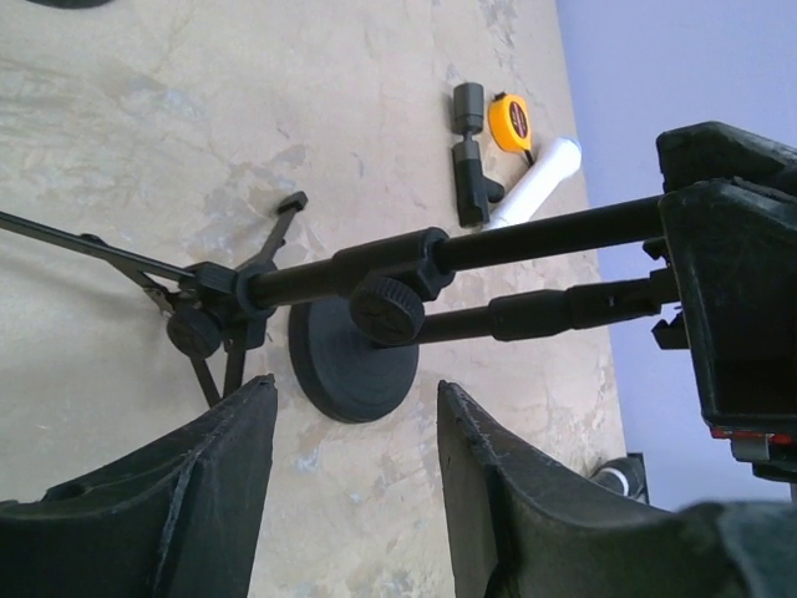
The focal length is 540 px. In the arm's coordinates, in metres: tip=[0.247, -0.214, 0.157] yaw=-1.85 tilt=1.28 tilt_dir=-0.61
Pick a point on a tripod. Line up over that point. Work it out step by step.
Tripod: pixel (356, 293)
Spot straight below the gripper: (126, 417)
Offset right in the picture ≈ -0.001 m
Offset up in the picture ≈ 0.029 m
Picture right, in the arm's axes = (cos(yaw), sin(yaw)) = (cos(-1.85), sin(-1.85)) = (-0.276, -0.961)
Picture up, in the arm's axes = (-sin(yaw), cos(yaw)) = (0.961, -0.276)
Move = offset right × picture right + offset up × picture up = -0.001 × (-0.276, -0.961) + 0.029 × (0.961, -0.276) = (0.028, -0.007) m
Target = tip + move = (0.247, -0.214) + (0.028, -0.007) = (0.275, -0.221) m
Distance to move = √(0.028² + (-0.007)²) = 0.029 m
Lined up to begin with (within 0.02 m)? 0.029 ≥ 0.02, so no
